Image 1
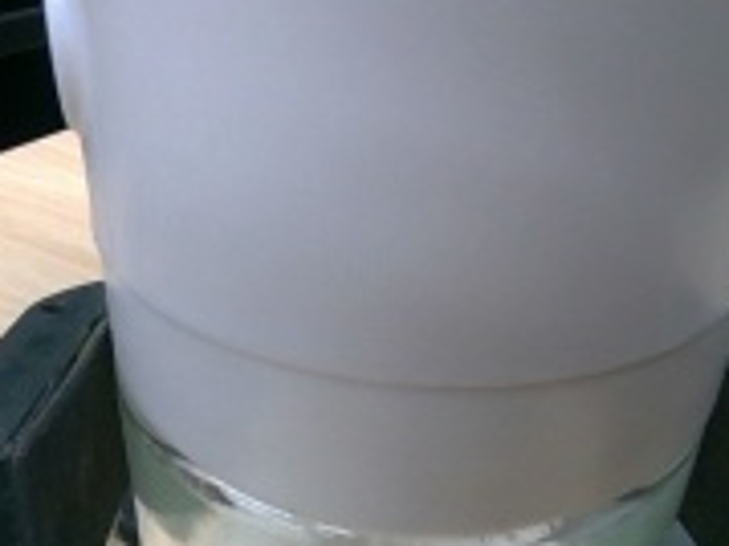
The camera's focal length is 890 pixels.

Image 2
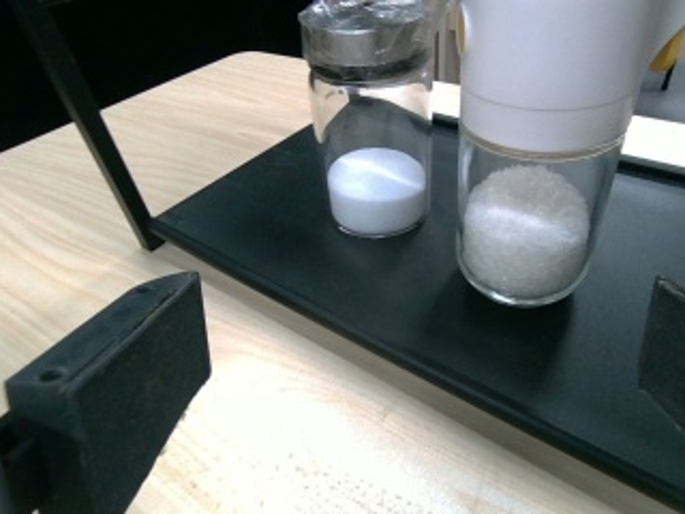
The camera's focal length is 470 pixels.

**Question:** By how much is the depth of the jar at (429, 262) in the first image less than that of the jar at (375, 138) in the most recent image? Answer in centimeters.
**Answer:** 16.6 cm

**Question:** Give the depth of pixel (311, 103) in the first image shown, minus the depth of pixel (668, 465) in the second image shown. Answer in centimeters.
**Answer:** -10.4 cm

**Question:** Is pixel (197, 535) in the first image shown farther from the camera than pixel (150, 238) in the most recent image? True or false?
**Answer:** false

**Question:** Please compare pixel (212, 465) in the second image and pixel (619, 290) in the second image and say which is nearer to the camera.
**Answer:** pixel (212, 465) in the second image

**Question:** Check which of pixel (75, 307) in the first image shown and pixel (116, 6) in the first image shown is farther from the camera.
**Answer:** pixel (75, 307) in the first image shown

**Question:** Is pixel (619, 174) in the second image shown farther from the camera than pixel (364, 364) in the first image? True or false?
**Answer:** true

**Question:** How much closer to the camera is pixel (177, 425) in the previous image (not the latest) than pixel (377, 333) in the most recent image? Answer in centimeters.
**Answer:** 13.8 cm

